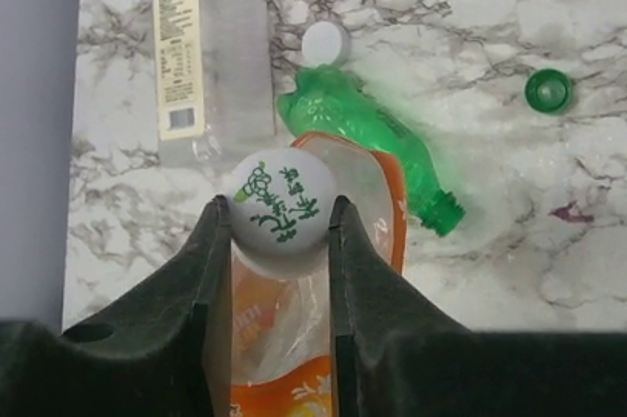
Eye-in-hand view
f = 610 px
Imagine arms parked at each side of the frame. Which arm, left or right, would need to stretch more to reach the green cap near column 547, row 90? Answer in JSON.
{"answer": "left"}
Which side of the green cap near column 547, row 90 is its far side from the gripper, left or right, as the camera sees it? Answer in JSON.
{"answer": "right"}
